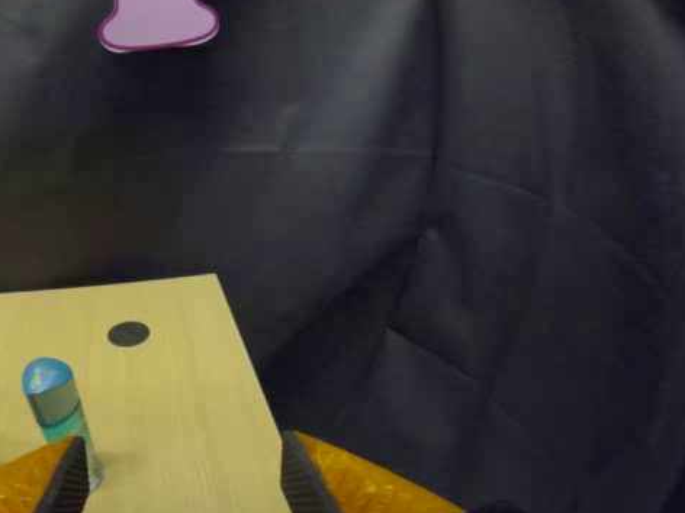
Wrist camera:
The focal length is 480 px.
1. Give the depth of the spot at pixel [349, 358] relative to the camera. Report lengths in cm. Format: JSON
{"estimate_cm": 97.0}
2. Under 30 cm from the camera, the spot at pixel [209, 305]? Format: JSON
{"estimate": false}
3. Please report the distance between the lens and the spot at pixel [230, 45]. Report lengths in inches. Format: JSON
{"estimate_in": 22.7}
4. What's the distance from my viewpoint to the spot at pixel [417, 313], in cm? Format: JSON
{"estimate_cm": 93.9}
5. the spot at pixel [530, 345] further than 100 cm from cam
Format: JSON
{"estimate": false}
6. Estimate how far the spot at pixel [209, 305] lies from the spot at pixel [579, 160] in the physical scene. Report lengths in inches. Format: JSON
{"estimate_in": 24.2}
